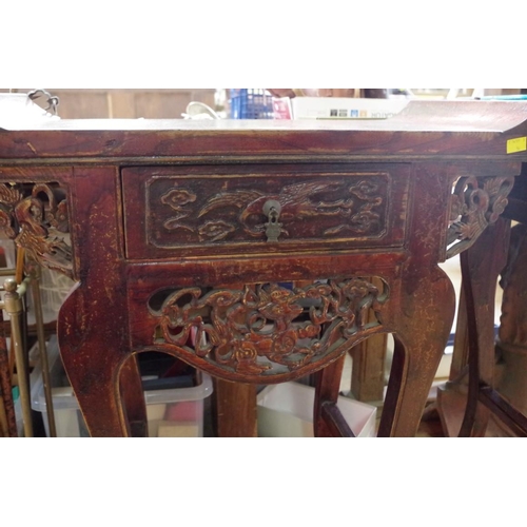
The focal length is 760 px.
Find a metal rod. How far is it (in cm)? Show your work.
Position in the image: (42, 348)
Endpoints: (34, 268), (53, 436)
Size in pixels = √((53 - 34)² + (436 - 268)²) = 169 px
Actual size ≈ 32.1 cm
Distance from the camera = focal length × actual size / size in pixels = 760 × 32.1 / 169 = 144.4 cm
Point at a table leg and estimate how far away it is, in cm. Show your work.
Position in the image: (484, 319)
Endpoints: (456, 435), (501, 218)
Size in pixels = √((501 - 456)² + (435 - 218)²) = 222 px
Actual size ≈ 43.1 cm
Distance from the camera = focal length × actual size / size in pixels = 760 × 43.1 / 222 = 147.5 cm
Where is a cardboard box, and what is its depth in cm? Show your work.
Position in the image: (299, 412)
Endpoints: (258, 408), (375, 417)
Size in pixels = √((375 - 258)² + (417 - 408)²) = 117 px
Actual size ≈ 26.5 cm
Distance from the camera = focal length × actual size / size in pixels = 760 × 26.5 / 117 = 172.1 cm
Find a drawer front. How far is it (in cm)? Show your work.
Position in the image: (261, 210)
Endpoints: (124, 214), (407, 201)
Size in pixels = √((407 - 124)² + (214 - 201)²) = 283 px
Actual size ≈ 40.9 cm
Distance from the camera = focal length × actual size / size in pixels = 760 × 40.9 / 283 = 109.8 cm
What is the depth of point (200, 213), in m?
1.081
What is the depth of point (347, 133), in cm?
106.2
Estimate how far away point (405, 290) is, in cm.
115.9
